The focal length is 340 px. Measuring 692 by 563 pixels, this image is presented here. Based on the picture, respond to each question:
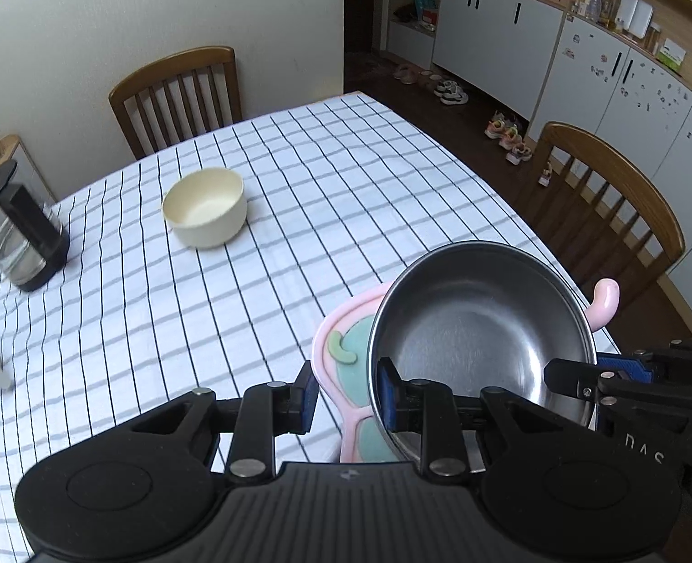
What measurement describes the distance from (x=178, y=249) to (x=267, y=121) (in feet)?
1.073

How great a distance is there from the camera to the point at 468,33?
1751 millimetres

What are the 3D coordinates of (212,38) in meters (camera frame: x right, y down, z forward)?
(-0.453, -0.823, 0.876)

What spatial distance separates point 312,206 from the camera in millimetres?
460

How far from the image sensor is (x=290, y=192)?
475mm

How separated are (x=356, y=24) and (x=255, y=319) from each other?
3.095 meters

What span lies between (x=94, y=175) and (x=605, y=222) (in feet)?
5.442

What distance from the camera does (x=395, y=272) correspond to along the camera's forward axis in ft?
1.309

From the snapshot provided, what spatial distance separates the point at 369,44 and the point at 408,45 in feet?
1.568

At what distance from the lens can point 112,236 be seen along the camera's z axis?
430 millimetres

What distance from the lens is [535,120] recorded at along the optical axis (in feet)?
5.536

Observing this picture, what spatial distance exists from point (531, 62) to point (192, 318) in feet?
7.039

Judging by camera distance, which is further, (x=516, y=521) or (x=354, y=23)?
(x=354, y=23)

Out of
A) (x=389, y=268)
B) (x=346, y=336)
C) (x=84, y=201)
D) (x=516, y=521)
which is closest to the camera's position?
(x=516, y=521)

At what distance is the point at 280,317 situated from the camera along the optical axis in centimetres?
36.4

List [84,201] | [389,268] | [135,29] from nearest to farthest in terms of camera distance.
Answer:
1. [389,268]
2. [84,201]
3. [135,29]

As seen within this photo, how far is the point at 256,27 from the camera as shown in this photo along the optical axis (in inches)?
36.14

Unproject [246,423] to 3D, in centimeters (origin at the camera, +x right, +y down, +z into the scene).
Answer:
(-2.4, 3.5, 7.6)

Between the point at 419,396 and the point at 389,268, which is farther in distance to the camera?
the point at 389,268

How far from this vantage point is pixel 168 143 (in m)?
1.059

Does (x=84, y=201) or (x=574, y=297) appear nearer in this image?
(x=574, y=297)

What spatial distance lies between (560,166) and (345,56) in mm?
2069

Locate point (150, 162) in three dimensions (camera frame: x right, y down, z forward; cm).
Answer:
(-36.4, -22.2, 53.2)
